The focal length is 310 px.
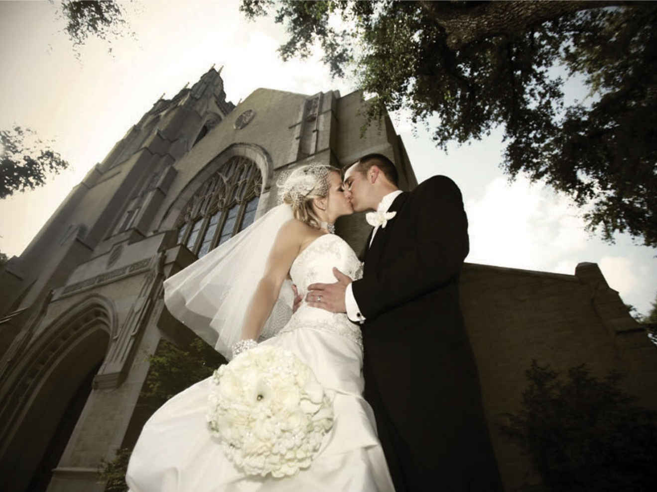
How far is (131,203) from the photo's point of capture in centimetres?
1672

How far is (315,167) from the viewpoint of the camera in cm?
309

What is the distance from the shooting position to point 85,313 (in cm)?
957

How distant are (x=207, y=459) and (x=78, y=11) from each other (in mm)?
10930

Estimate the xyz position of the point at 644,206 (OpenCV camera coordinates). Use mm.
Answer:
(7275, -921, 7197)

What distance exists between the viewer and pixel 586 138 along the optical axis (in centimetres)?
786

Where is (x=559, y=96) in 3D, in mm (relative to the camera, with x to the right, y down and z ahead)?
(5984, -3882, 8068)

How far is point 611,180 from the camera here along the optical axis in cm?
765

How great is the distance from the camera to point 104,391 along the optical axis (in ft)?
22.4

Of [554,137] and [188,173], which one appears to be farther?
[188,173]

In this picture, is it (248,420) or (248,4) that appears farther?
(248,4)

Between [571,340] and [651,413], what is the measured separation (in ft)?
6.07

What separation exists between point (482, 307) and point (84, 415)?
10109 mm

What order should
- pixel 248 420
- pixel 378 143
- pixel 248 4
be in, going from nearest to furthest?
pixel 248 420 → pixel 248 4 → pixel 378 143

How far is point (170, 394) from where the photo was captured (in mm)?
5503

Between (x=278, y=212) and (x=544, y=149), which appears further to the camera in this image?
(x=544, y=149)

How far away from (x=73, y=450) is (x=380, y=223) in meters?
8.47

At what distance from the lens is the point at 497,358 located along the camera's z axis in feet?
26.2

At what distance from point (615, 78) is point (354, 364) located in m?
9.49

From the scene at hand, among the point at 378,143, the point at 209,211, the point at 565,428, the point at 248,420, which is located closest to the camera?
the point at 248,420

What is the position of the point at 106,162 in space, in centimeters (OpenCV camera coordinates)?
(-1572, -589, 2143)

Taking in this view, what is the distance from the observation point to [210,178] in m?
15.7

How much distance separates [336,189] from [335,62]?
28.1 feet
